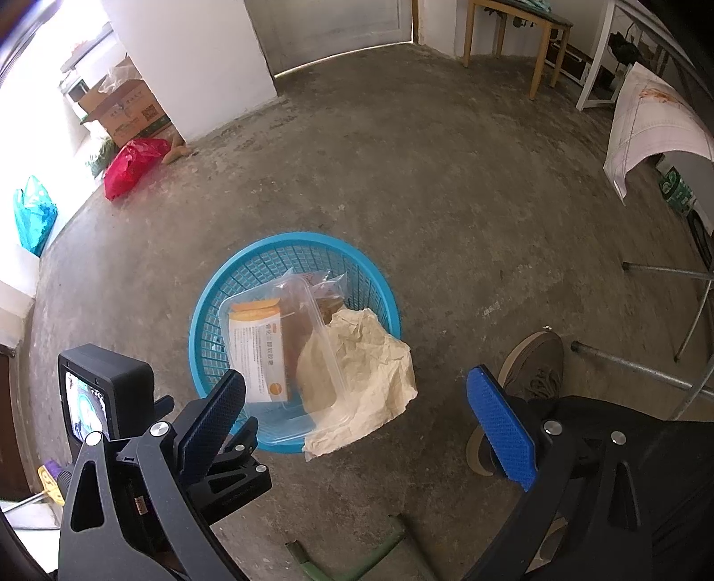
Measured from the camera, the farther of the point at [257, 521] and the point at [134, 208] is the point at [134, 208].
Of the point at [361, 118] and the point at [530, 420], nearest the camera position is the point at [530, 420].
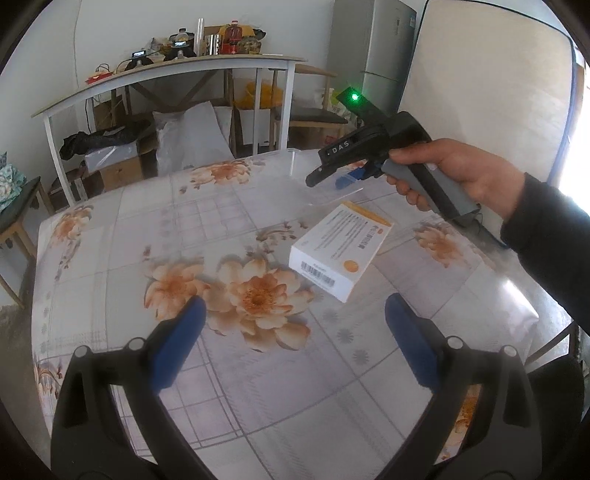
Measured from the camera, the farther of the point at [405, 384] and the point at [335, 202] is the point at [335, 202].
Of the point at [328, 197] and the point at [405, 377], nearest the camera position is the point at [405, 377].
